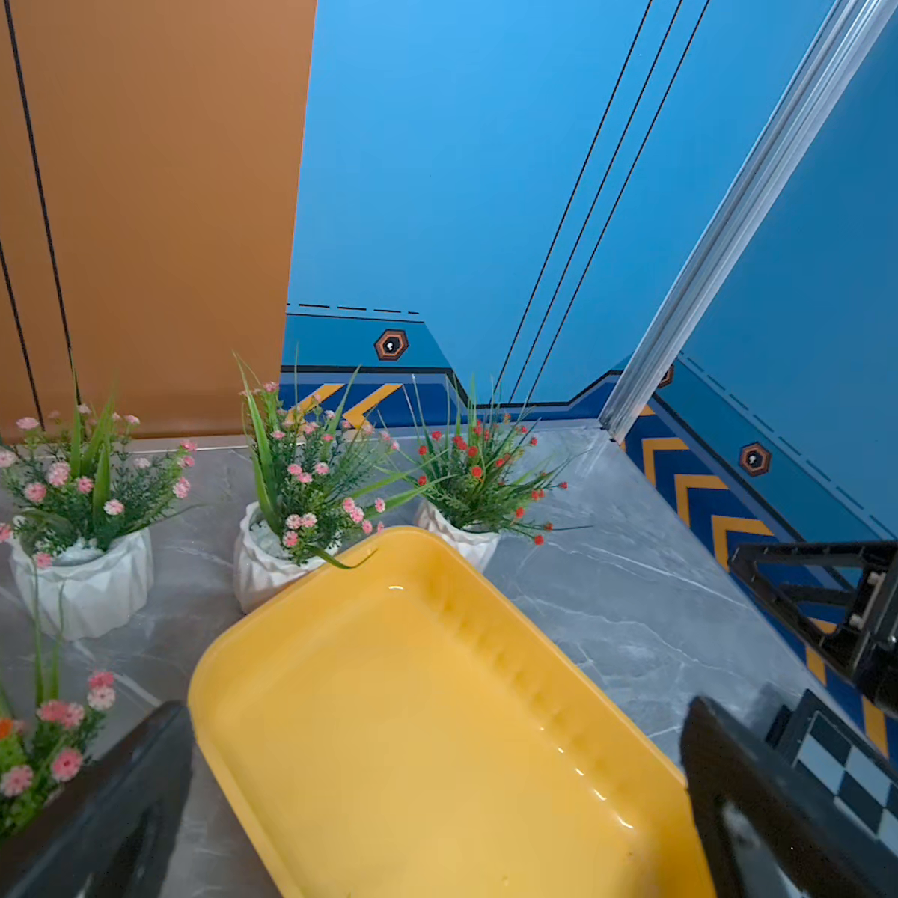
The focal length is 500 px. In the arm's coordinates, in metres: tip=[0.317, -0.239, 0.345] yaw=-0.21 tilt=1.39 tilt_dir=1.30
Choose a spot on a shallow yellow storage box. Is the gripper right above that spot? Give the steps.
Shallow yellow storage box: at (423, 759)
Spot straight below the gripper: below the image
Gap right in the image ≈ 0.085 m
Gap up in the image ≈ 0.126 m
Image right, in the arm's axes = (cos(yaw), sin(yaw)) = (cos(-0.21), sin(-0.21)) = (0.978, -0.208)
Image up, in the arm's axes = (-sin(yaw), cos(yaw)) = (0.208, 0.978)
Move = gap right × image right + gap up × image up = 0.085 × (0.978, -0.208) + 0.126 × (0.208, 0.978) = (0.109, 0.106) m
New position = tip + move = (0.317, -0.239) + (0.109, 0.106) = (0.426, -0.133) m
Length of the move = √(0.109² + 0.106²) = 0.152 m
Lined up (within 0.02 m)? 0.152 ≥ 0.02, so no
